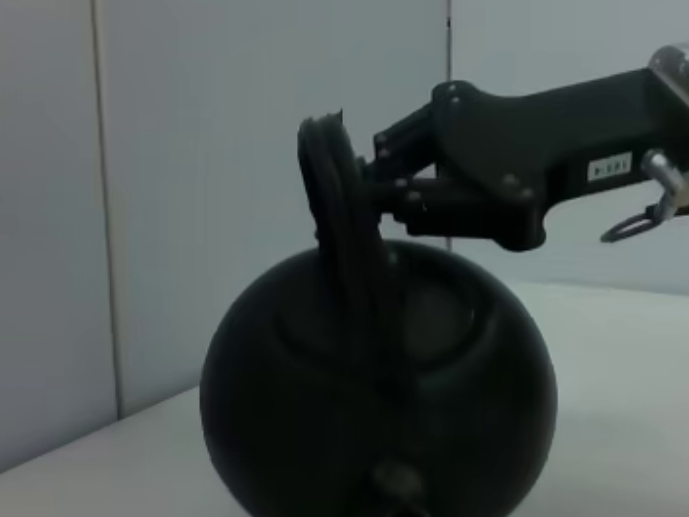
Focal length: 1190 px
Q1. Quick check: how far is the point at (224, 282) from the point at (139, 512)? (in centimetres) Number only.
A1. 22.2

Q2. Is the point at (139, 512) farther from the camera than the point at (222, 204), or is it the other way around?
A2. point at (222, 204)

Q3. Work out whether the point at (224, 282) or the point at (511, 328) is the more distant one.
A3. point at (224, 282)

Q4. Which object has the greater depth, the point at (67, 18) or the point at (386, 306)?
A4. point at (67, 18)

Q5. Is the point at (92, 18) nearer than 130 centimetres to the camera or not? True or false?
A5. True.

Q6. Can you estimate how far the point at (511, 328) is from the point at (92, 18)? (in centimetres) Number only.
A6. 31.6

